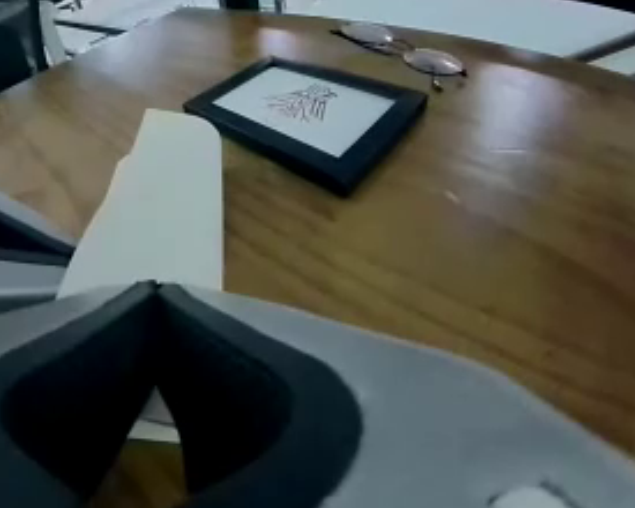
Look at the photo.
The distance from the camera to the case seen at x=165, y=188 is 0.144 meters.
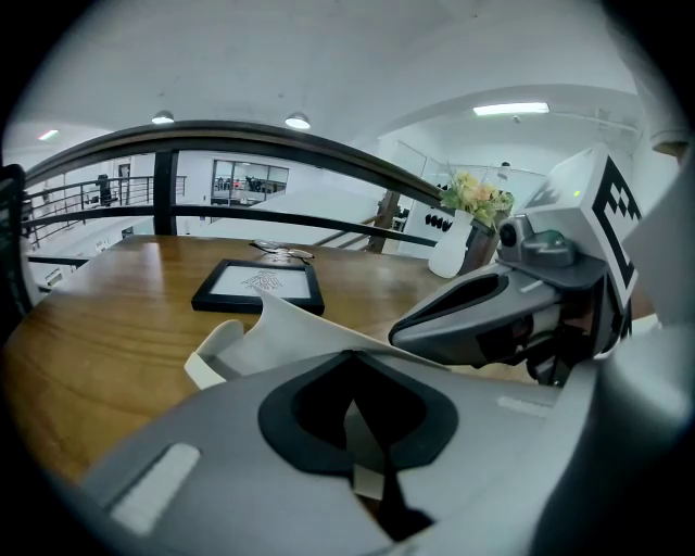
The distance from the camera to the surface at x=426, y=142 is 2.744 meters.
